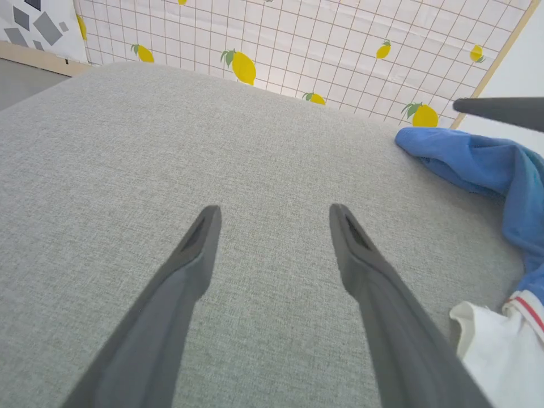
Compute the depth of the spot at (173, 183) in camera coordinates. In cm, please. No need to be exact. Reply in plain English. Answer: Somewhere near 21 cm.
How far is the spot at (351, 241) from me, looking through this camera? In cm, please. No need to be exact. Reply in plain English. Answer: The depth is 8 cm.
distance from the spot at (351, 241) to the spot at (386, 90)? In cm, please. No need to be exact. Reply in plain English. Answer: Around 85 cm.
